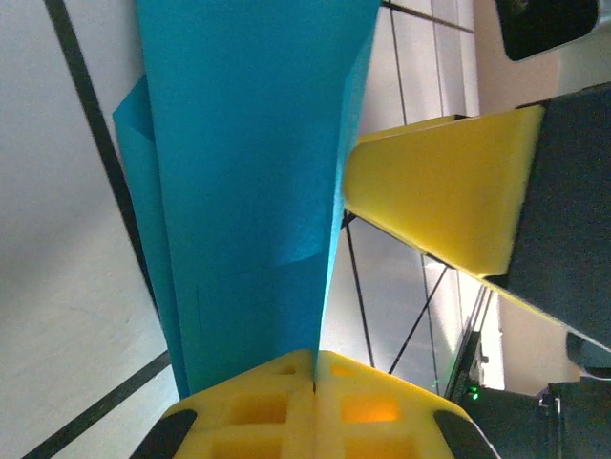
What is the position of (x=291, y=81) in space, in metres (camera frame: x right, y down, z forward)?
(-0.003, -0.031, 0.078)

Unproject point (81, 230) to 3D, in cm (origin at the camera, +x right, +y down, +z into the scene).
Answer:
(-4.6, 0.0, 7.8)

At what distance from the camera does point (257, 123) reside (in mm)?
81

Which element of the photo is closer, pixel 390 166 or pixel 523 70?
pixel 390 166

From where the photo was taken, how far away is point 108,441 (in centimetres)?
8.3

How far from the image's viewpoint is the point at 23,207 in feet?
0.23

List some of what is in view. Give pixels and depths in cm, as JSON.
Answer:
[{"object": "paper", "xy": [249, 191], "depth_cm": 8.5}]

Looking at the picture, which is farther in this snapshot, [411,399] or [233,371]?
[233,371]

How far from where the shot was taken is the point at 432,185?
79mm

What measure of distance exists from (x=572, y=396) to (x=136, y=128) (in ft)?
1.21

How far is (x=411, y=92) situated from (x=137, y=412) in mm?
244

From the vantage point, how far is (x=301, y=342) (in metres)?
0.09

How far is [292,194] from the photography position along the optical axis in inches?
3.32

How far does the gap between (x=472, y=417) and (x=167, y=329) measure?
329 mm

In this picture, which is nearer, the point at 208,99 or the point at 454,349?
the point at 208,99

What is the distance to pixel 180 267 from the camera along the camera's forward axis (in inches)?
3.59

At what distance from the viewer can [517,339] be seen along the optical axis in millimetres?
629
